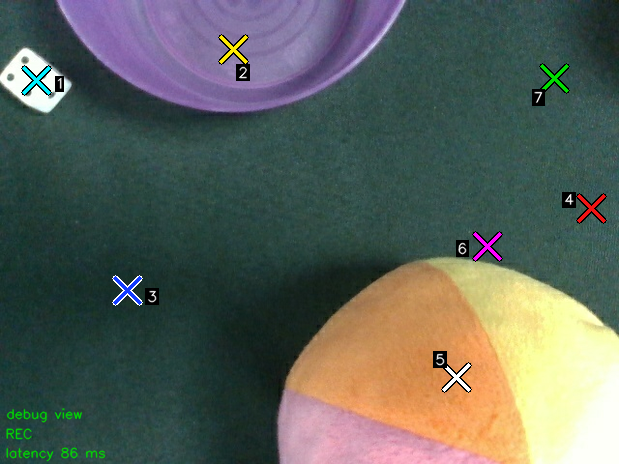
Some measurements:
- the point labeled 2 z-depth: 8.9 inches
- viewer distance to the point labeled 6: 9.0 inches
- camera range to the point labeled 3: 9.0 inches
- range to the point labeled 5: 5.4 inches
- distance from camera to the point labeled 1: 8.7 inches
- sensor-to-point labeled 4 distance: 9.0 inches
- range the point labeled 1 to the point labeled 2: 2.9 inches
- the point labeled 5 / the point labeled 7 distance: 5.6 inches
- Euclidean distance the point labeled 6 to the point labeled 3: 5.5 inches
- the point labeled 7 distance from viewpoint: 9.0 inches
